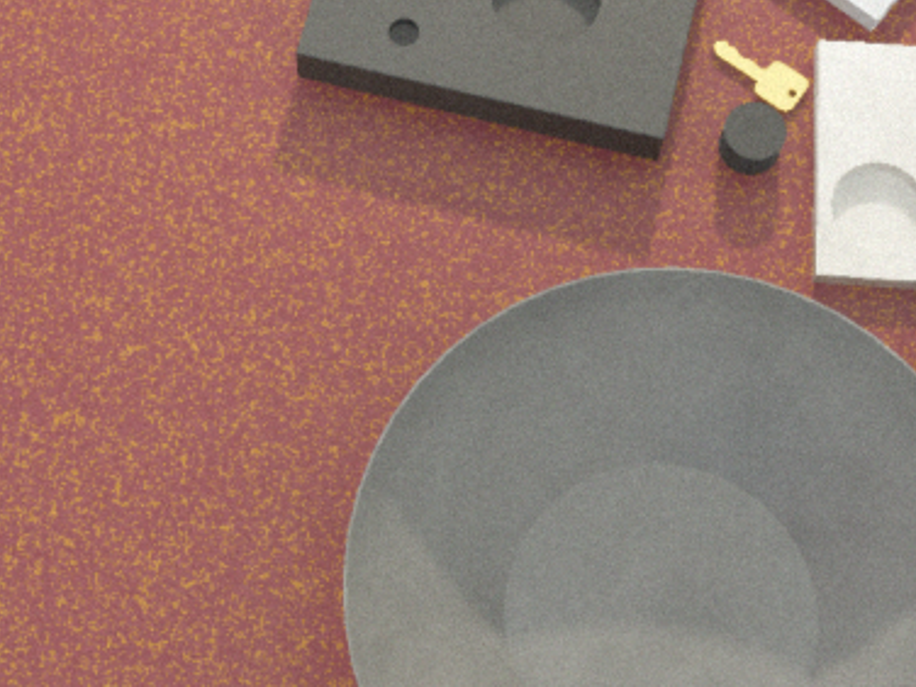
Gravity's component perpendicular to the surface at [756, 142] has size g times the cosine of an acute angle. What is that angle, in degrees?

0

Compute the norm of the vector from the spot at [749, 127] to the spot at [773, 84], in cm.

3.4

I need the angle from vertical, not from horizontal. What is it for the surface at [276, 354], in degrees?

90

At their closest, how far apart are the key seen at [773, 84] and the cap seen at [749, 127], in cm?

0.8

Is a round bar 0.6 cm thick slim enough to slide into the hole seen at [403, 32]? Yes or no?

yes

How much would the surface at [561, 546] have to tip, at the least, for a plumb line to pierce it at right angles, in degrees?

0

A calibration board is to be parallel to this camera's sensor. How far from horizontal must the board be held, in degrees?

17

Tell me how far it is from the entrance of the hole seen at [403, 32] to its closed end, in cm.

0.6

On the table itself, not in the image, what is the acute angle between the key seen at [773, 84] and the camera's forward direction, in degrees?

58

